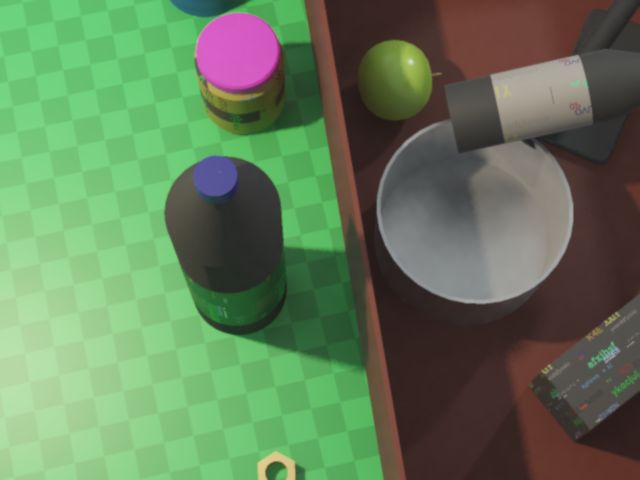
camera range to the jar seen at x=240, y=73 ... 110.2 centimetres
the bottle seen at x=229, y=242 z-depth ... 90.2 centimetres
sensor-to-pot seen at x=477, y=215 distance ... 117.1 centimetres
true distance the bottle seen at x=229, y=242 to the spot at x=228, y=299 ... 12.0 centimetres
